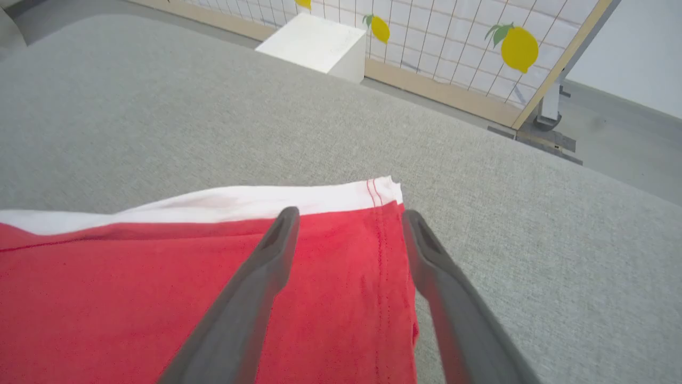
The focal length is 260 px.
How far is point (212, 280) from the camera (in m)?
0.154
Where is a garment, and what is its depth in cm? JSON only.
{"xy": [134, 298], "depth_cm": 14.5}
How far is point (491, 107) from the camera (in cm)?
68.4
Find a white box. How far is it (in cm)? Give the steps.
Position in the image: (315, 42)
Opposite edges: (278, 30), (364, 58)
Apparent size = sqrt((364 - 278)^2 + (58 - 30)^2) = 90 px
Physical size ≈ 25.0 cm
Depth = focal length * physical size / apparent size = 260 * 25.0 / 90 = 72.2 cm
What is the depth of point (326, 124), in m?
0.234
